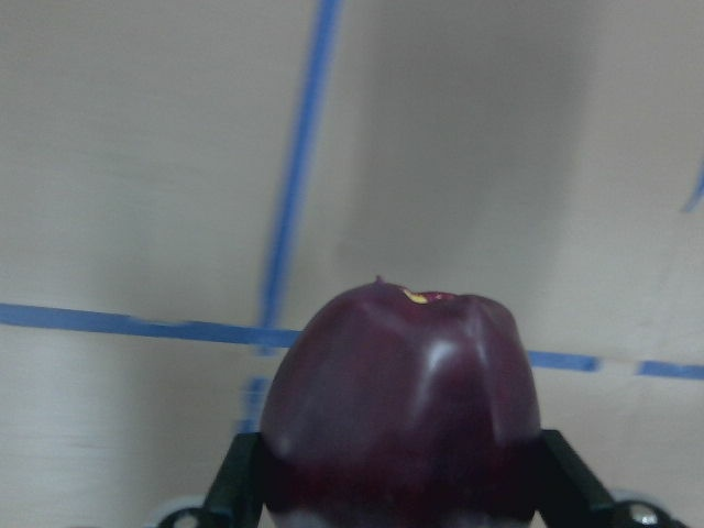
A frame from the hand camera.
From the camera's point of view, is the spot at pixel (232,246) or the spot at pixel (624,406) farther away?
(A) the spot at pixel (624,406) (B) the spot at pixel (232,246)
A
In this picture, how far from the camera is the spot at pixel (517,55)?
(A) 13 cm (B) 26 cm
B
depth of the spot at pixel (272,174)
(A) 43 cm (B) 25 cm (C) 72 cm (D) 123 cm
B
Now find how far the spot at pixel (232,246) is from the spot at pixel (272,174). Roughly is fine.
4 cm
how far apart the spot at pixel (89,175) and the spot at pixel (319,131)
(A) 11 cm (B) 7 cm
A
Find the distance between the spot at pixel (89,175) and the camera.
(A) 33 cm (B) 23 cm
B
